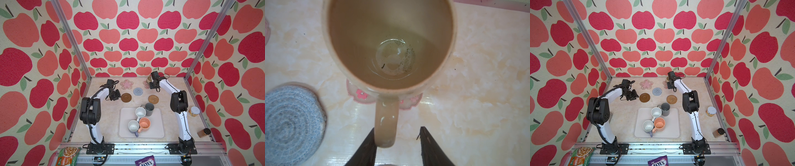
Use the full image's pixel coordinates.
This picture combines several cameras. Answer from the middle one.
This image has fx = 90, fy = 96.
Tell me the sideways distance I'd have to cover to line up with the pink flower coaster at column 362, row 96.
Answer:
5.5 centimetres to the left
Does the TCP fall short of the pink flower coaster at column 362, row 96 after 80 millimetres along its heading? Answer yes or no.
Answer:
no
